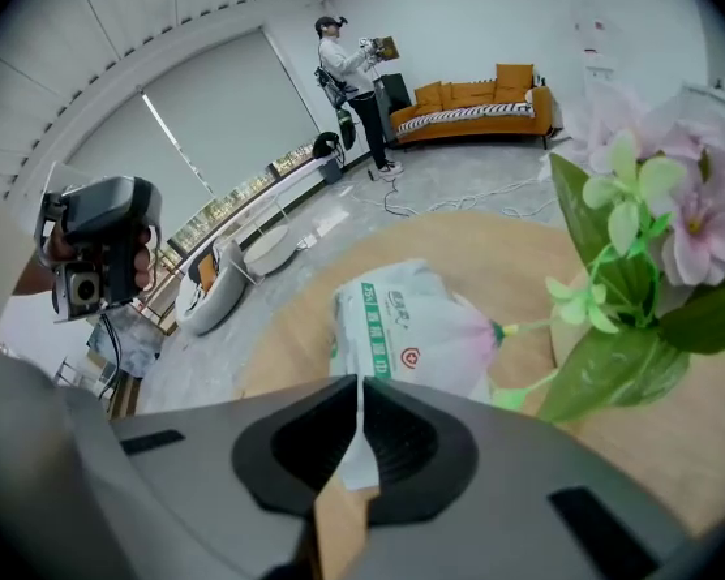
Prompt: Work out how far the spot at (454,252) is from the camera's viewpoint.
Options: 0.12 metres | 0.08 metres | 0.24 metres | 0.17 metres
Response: 0.24 metres

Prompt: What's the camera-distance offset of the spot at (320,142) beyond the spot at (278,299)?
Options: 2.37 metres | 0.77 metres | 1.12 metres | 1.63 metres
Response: 1.12 metres

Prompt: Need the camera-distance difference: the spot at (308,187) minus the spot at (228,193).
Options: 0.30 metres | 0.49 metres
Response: 0.49 metres

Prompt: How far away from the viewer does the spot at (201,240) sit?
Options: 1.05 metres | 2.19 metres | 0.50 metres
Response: 2.19 metres

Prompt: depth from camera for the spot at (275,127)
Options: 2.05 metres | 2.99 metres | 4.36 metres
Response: 2.05 metres

